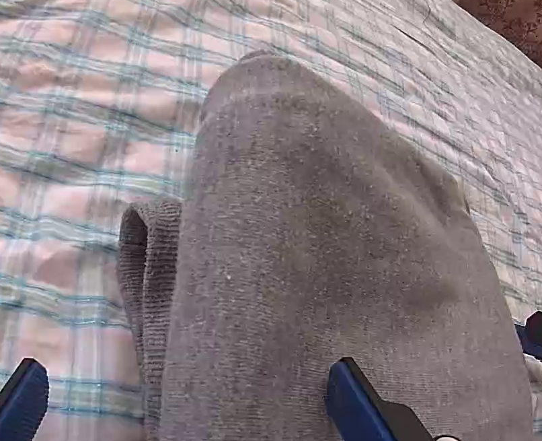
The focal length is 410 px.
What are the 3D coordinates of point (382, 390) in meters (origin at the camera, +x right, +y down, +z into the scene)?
(0.040, 0.056, 0.129)

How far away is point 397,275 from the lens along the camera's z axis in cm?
15.1

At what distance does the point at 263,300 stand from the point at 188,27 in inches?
8.28

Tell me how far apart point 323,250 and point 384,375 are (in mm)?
50

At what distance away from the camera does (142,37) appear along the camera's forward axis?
0.222 metres

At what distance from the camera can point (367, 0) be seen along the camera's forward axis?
1.427ft

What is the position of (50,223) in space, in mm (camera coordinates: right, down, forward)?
(-87, 0, 149)

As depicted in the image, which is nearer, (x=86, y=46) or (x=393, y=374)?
(x=393, y=374)

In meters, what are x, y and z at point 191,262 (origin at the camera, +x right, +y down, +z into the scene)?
(-0.021, 0.011, 0.108)

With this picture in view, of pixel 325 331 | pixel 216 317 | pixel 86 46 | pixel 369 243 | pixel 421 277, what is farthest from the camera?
pixel 86 46

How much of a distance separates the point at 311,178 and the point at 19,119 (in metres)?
0.136

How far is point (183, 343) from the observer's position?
9.8 centimetres

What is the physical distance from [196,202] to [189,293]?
0.090 feet

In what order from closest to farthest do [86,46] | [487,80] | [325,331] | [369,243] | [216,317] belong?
1. [216,317]
2. [325,331]
3. [369,243]
4. [86,46]
5. [487,80]

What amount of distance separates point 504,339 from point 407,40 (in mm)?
368

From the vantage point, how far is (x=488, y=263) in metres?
0.223

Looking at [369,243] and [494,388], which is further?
[494,388]

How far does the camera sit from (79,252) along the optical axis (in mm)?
148

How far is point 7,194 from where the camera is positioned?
0.144 m

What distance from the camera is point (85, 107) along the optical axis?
0.602 feet

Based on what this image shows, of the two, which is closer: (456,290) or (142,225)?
(142,225)

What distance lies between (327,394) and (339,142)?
0.080 m

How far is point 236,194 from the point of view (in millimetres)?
113
